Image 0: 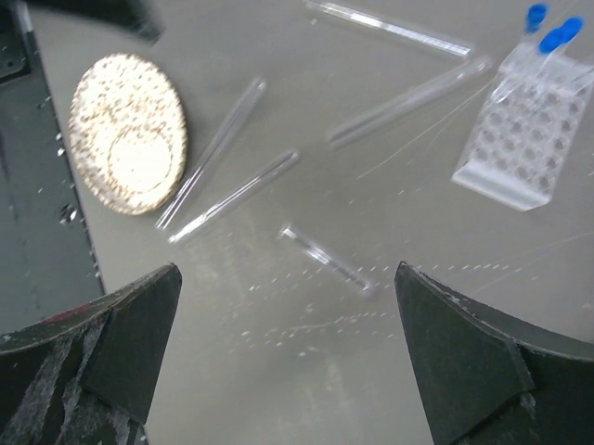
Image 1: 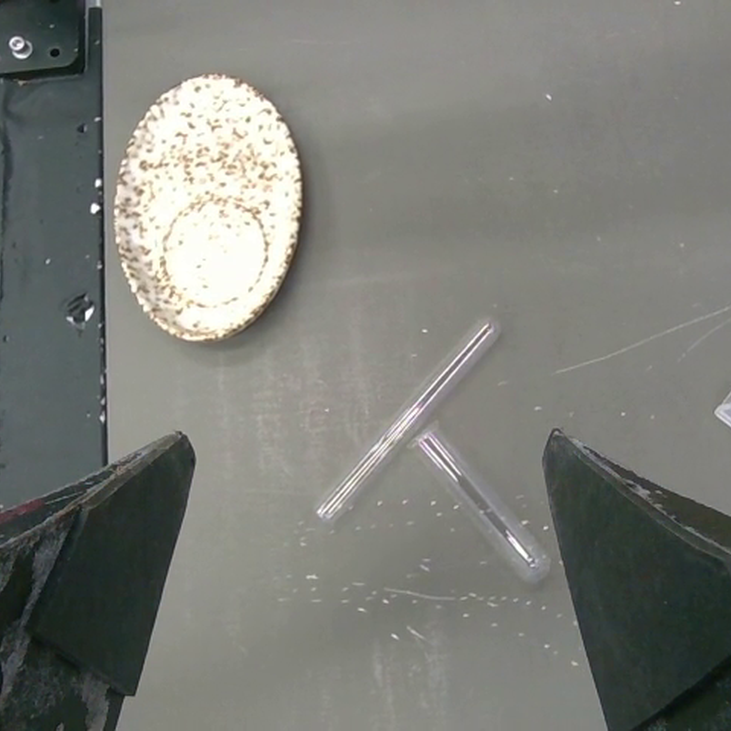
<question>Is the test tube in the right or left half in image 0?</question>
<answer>right</answer>
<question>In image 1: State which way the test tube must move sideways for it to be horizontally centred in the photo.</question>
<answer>left</answer>
